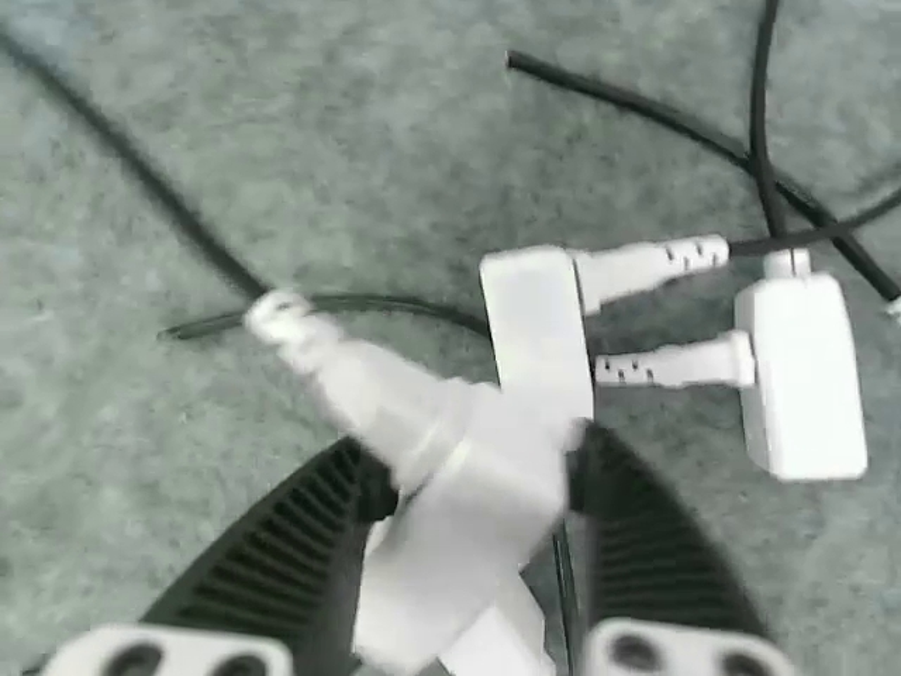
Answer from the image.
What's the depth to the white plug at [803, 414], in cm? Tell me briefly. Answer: The z-distance from the camera to the white plug at [803, 414] is 14.8 cm.
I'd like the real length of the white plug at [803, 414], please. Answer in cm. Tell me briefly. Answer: In real life, the white plug at [803, 414] is about 5.4 cm long.
